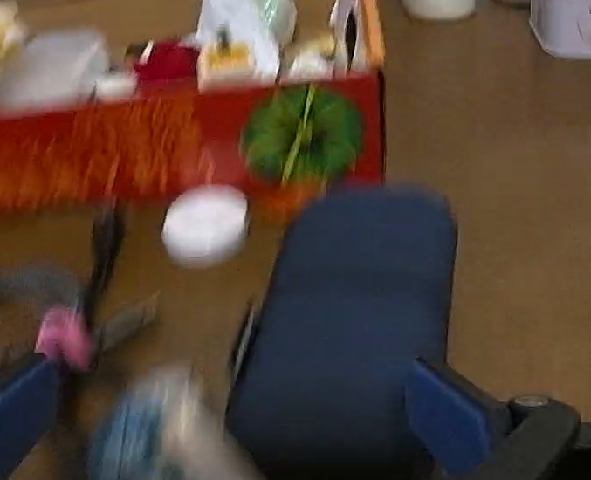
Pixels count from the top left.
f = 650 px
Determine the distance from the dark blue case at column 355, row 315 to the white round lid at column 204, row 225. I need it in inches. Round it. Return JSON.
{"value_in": 4}
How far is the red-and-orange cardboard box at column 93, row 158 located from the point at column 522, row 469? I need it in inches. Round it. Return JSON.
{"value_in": 11}
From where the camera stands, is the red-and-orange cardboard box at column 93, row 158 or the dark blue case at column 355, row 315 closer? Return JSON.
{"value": "dark blue case"}
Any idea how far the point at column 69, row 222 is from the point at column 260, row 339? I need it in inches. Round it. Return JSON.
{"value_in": 6}
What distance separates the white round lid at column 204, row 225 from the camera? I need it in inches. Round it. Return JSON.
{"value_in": 12}
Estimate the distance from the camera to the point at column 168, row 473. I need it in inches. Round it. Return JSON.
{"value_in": 7}
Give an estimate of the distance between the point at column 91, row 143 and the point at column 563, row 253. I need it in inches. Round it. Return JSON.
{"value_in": 9}
